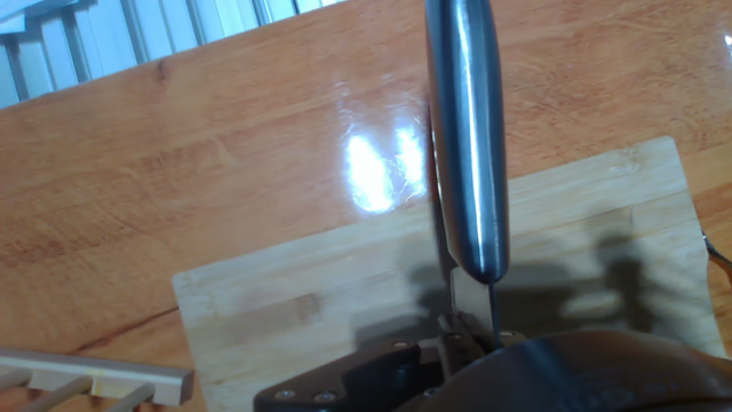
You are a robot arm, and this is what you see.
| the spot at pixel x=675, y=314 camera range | 0.324m |
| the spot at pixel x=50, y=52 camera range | 0.365m |
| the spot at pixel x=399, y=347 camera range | 0.136m |
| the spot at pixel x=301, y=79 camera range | 0.356m |
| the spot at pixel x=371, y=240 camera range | 0.334m |
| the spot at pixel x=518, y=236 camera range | 0.330m |
